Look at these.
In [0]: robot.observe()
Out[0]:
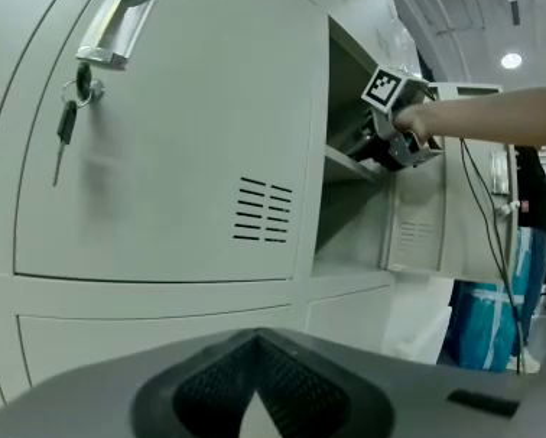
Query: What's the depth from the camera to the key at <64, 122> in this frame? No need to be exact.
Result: 9 centimetres, roughly.
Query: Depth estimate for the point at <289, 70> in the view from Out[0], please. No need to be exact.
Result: Maybe 23 centimetres.
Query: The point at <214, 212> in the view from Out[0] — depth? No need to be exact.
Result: Its depth is about 19 centimetres.
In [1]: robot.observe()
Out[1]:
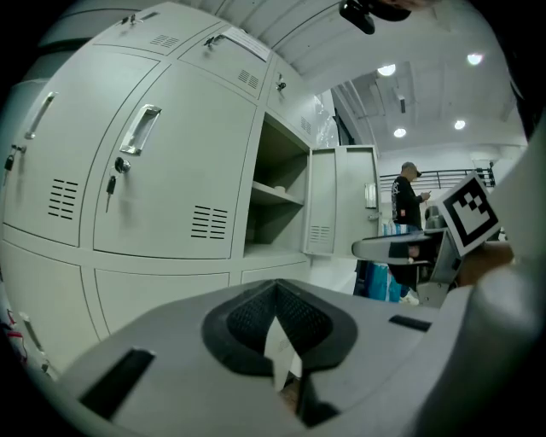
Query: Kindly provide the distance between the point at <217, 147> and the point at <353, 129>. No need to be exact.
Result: Just about 545 centimetres.
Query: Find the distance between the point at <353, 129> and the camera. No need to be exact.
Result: Roughly 366 centimetres.
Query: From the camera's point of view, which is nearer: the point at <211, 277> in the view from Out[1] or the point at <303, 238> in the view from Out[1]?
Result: The point at <211, 277> in the view from Out[1] is closest.
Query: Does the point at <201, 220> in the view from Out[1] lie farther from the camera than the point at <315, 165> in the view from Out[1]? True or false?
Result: false
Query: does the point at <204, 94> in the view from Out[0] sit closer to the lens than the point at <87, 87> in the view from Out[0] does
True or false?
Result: false
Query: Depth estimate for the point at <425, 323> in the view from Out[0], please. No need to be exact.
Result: 48 centimetres.
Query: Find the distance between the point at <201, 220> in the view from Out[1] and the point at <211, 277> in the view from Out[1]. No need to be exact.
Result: It comes to 12 centimetres.
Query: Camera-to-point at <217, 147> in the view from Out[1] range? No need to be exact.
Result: Roughly 24 centimetres.
